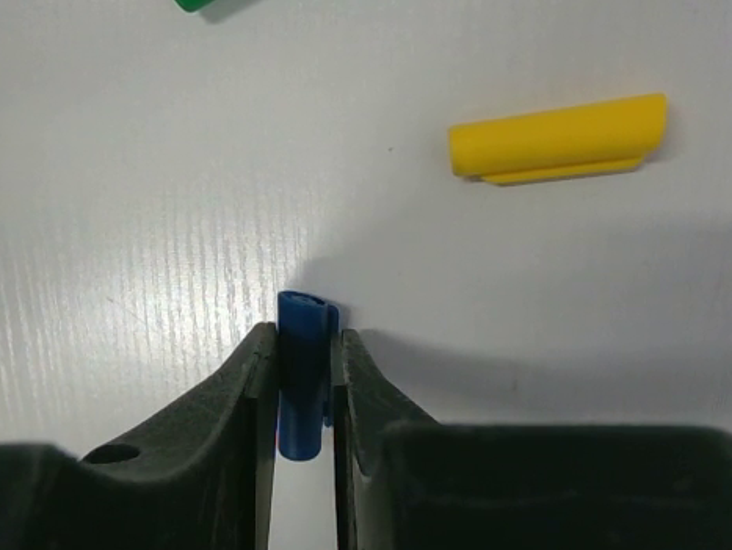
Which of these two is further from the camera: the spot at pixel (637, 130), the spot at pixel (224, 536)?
The spot at pixel (637, 130).
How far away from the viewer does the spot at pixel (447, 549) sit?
3.1 cm.
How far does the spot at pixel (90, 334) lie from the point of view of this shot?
16.5 cm.
